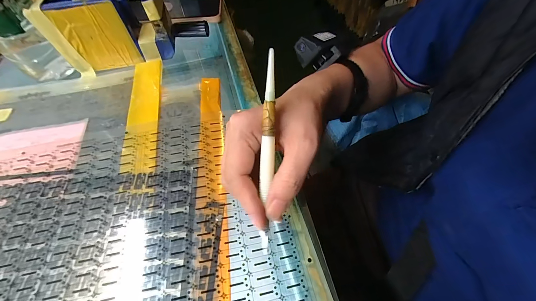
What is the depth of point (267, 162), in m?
0.18
